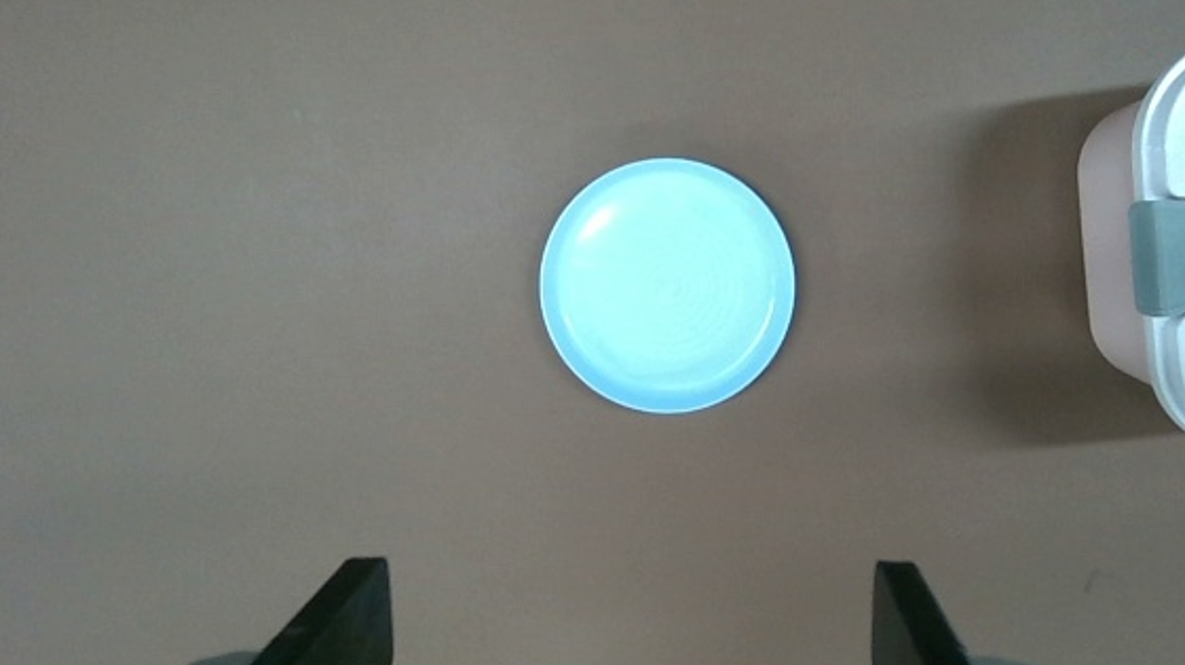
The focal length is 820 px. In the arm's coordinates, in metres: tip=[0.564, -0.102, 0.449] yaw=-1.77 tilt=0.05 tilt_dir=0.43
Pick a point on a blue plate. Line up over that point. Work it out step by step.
Blue plate: at (668, 262)
Going straight down, the gripper lands at: (687, 352)
Offset right in the image ~ -0.012 m
Offset up in the image ~ 0.067 m
Image right, in the arm's axes = (cos(yaw), sin(yaw)) = (cos(-1.77), sin(-1.77)) = (-0.198, -0.980)
Image up, in the arm's axes = (-sin(yaw), cos(yaw)) = (0.980, -0.198)
Move = offset right * image right + offset up * image up = -0.012 * (-0.198, -0.980) + 0.067 * (0.980, -0.198) = (0.068, -0.002) m
New position = tip + move = (0.564, -0.102) + (0.068, -0.002) = (0.632, -0.104) m
Distance to move = sqrt(0.068**2 + (-0.002)**2) = 0.068 m
Lined up before the move (within 0.02 m)? 0.068 >= 0.02, so no
